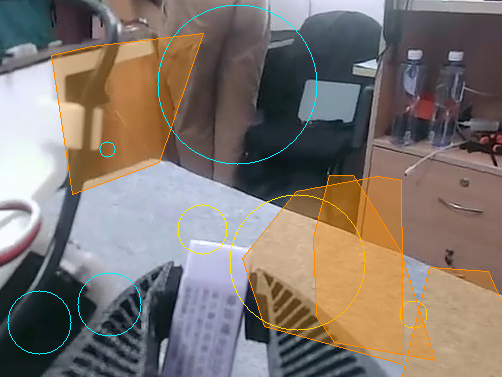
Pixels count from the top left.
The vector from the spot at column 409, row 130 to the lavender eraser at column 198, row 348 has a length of 121.9 cm.
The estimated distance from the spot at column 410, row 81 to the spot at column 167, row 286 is 120.0 cm.
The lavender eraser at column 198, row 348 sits 11.6 cm from the camera.
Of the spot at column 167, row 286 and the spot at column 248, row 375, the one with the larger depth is the spot at column 248, row 375.
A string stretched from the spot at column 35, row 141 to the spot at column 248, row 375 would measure 25.9 cm.
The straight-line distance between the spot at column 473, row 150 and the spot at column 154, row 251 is 97.3 cm.
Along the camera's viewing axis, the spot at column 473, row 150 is 117.7 cm out.
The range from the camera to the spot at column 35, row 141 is 12.7 cm.
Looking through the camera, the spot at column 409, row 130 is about 124.4 cm away.
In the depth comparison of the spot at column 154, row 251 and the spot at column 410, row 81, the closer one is the spot at column 154, row 251.
